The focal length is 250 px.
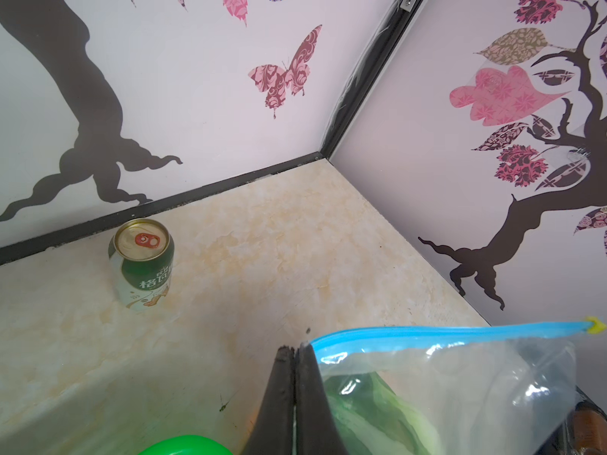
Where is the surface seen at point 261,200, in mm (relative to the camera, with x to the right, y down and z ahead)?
(-93, -58, 555)

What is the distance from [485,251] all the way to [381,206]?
28.0cm

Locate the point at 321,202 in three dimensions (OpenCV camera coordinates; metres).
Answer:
(0.044, -0.061, 0.642)

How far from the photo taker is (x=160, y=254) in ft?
0.901

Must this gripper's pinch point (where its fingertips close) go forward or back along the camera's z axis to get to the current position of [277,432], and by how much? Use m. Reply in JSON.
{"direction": "back", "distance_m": 0.036}

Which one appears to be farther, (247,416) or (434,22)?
(434,22)

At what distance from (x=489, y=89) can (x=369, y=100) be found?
273 millimetres

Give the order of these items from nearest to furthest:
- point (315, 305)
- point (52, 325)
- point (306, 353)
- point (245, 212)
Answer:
point (306, 353) < point (52, 325) < point (315, 305) < point (245, 212)

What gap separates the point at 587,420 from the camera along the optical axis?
1.758 ft

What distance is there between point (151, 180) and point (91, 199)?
8.9 centimetres

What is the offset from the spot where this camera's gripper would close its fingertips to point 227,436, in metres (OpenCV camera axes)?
(-0.085, 0.182, 0.208)

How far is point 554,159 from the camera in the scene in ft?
1.723

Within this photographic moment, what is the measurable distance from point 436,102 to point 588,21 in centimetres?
24.6

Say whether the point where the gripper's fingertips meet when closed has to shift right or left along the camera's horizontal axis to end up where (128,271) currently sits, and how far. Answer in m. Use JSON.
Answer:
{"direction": "left", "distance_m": 0.181}

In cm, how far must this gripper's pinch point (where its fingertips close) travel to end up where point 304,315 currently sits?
35.6

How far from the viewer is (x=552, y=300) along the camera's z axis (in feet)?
2.006

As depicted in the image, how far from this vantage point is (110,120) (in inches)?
12.77

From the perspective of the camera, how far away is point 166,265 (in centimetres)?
28.9

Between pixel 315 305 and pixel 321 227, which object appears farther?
pixel 321 227

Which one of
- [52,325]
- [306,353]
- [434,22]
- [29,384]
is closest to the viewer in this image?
[306,353]

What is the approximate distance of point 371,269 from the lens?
0.579m

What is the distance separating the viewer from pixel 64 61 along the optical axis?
0.252 meters

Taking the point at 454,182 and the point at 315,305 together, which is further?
the point at 454,182

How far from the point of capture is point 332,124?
77.1 centimetres

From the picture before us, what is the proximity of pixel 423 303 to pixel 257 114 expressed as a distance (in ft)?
1.741

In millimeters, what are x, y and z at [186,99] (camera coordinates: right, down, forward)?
(-185, -189, 385)

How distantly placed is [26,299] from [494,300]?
0.916 meters
